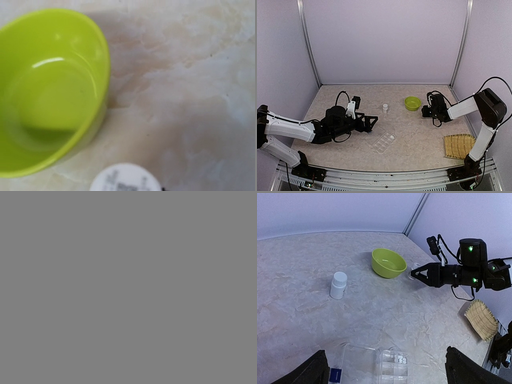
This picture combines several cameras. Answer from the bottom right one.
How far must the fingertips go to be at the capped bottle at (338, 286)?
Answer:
8.5 inches
